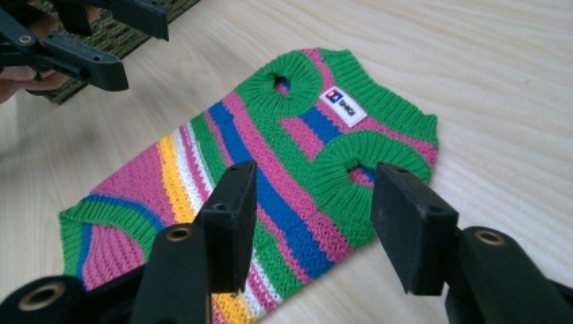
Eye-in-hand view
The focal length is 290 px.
Checking: how far is pixel [488, 50] from my camera right now? Roughly is fine. Say it as you would aloud.
one hundred ninety-six millimetres
Checking: how far is pixel [415, 259] from my camera right now? Roughly is fine. Say it as you would aloud.
seventy-four millimetres
Checking: how far is pixel [118, 200] from my camera right now? Roughly is fine. Say it as you would aloud.
two hundred twenty-four millimetres
Checking: how far is pixel [225, 228] from my camera right now? Roughly is fine. Say it as you would aloud.
seventy-one millimetres
Checking: how far is pixel [473, 177] from my camera right now? Roughly is fine. Say it as you would aloud.
one hundred fifty-nine millimetres
Checking: how far is pixel [276, 281] from my camera right now? Roughly is fine. Say it as you would aloud.
one hundred fifty-six millimetres
